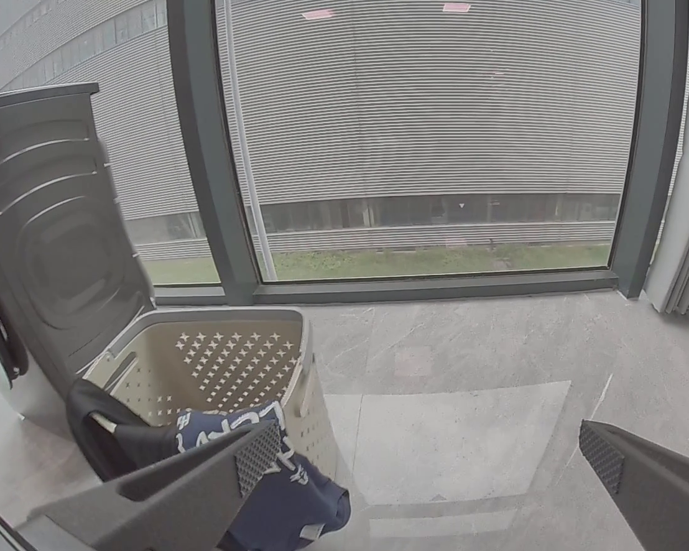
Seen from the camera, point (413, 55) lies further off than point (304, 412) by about 386 millimetres.
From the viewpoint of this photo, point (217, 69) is 937 millimetres away.
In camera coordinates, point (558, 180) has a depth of 925 millimetres.
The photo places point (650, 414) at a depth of 528 millimetres.
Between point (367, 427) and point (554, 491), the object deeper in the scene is point (367, 427).
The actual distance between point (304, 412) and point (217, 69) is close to 1049 millimetres.
